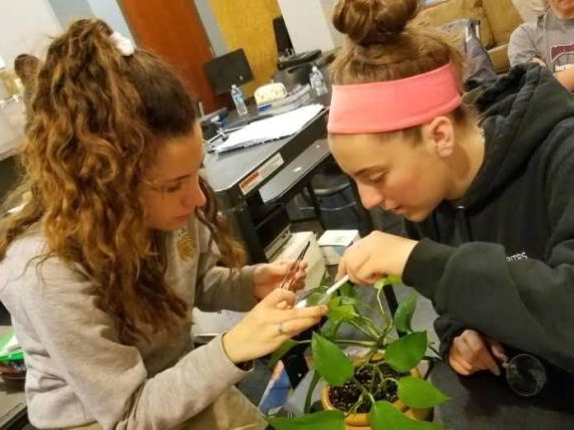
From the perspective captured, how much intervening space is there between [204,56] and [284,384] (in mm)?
4843

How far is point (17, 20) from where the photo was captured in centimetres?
469

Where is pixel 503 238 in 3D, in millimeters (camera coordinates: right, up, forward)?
(409, -44, 1019)

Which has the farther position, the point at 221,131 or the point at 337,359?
the point at 221,131

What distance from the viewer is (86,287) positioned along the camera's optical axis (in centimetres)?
95

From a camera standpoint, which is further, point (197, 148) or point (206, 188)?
point (206, 188)

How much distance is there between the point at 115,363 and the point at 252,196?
120cm

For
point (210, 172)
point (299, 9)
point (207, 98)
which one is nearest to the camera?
point (210, 172)

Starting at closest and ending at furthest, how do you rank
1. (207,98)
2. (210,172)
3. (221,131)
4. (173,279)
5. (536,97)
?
(536,97)
(173,279)
(210,172)
(221,131)
(207,98)

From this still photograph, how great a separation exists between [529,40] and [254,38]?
355 cm

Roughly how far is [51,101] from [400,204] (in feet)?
2.01

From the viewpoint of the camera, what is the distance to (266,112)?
252cm

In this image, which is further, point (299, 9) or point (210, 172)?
point (299, 9)

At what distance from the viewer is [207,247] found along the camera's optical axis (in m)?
1.38

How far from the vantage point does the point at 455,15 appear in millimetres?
4421

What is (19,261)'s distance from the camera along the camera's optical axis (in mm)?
949

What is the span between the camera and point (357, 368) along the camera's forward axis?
0.86 m

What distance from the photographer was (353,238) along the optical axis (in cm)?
237

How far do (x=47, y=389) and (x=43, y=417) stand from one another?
0.19ft

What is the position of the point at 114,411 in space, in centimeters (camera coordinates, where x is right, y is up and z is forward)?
(-30, -35, 96)

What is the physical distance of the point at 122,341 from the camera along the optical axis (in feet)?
3.42

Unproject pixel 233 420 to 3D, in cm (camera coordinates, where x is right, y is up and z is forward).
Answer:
(-12, -46, 120)

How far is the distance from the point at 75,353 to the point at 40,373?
21 cm
